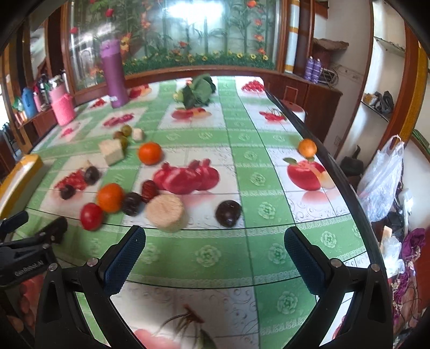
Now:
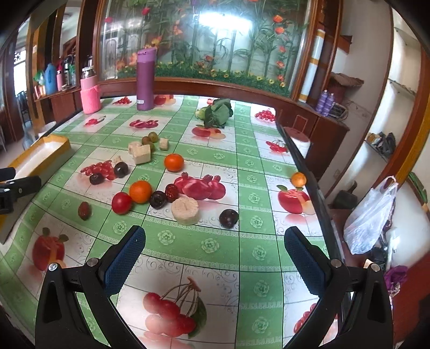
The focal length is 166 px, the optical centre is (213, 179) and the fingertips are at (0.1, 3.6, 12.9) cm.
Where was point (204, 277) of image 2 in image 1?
[206, 302]
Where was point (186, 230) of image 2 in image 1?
[172, 239]
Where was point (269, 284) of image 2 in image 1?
[297, 294]
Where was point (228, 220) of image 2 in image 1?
[227, 215]
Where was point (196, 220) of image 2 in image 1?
[183, 223]
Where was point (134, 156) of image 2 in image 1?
[104, 157]
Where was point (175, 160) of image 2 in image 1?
[151, 149]
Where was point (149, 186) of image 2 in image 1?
[119, 188]
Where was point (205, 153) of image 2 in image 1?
[189, 135]
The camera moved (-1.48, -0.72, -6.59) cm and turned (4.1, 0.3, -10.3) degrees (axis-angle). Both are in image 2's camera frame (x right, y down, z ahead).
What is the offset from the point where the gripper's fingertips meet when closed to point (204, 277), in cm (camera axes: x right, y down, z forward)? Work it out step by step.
Same point in image 1: (206, 302)
Lens distortion: too large to triangulate
Depth ≈ 16.7 cm
Right of the camera ≈ -1.0 cm
Down from the camera ≈ 11.3 cm
Offset = (right, down, depth) − fingertips = (-1.0, 11.3, 16.7) − (0.1, 3.6, 12.9) = (-1.1, 7.7, 3.8) cm
Between the fingers? no
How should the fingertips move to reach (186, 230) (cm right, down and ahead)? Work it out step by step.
Same point in image 1: (172, 239)
Lens distortion: small
Without the rotation = (172, 239) rotated by (-4.1, -0.3, 10.3) degrees = (158, 244)
Parallax in x = 158 − 186 = -28 px
Pixels from centre = 158 − 213 = -55 px
Depth = (focal length × move right − pixels from centre × move ahead) ÷ parallax = (166 × (-1.48) − (-55) × (-6.59)) ÷ (-28) = (-245.68 − 362.45) ÷ (-28) = -608.13 ÷ (-28) = 21.7 cm
Right of the camera ≈ -3.8 cm
Down from the camera ≈ 7.1 cm
Offset = (right, down, depth) − fingertips = (-3.8, 7.1, 21.7) − (0.1, 3.6, 12.9) = (-3.9, 3.5, 8.8) cm
Between the fingers? no
